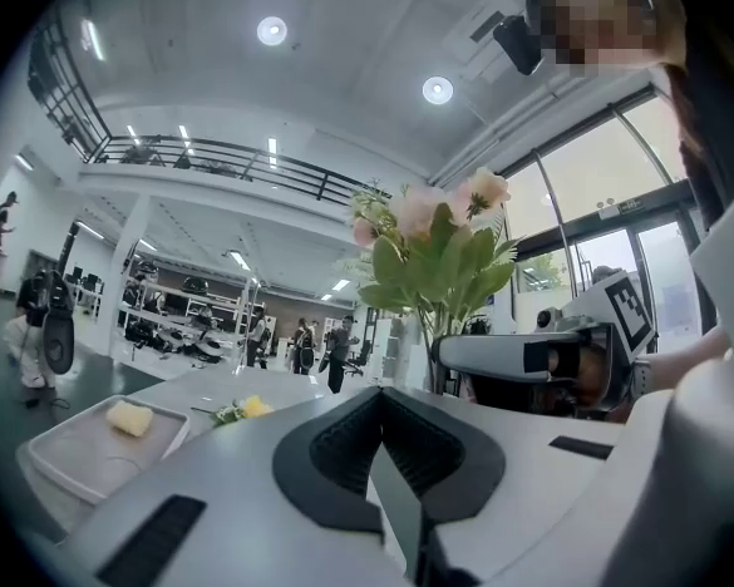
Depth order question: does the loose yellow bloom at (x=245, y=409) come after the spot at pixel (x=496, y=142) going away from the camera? No
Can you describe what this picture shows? A wide-angle view from a gripper shows a table with flowers and a tray in a bright, open hall, with people standing in the background.
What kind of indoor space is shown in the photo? A large, open workshop or lab
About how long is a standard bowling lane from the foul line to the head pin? About 60 feet (18 metres)
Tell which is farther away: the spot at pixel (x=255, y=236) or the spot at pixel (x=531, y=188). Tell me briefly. The spot at pixel (x=255, y=236), it's more distant.
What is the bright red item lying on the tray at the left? The item on the tray is pale yellow, not red, and looks like a sponge or folded cloth.
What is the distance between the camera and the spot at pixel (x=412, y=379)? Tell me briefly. Estimated at 2.97 meters.
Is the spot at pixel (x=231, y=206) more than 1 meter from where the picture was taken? Yes
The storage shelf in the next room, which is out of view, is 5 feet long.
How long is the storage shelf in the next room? The storage shelf in the next room is 5 feet long.
